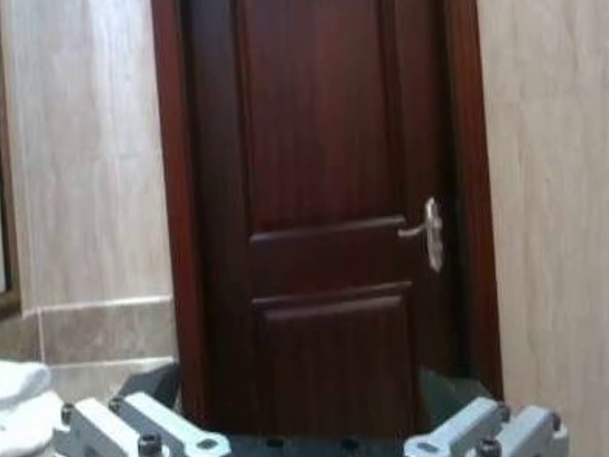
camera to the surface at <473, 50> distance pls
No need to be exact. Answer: Roughly 4 feet
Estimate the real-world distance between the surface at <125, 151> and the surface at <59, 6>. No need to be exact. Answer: Roughly 1 foot
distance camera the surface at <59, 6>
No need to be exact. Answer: Roughly 4 feet
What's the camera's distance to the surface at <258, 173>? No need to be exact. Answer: Roughly 5 feet
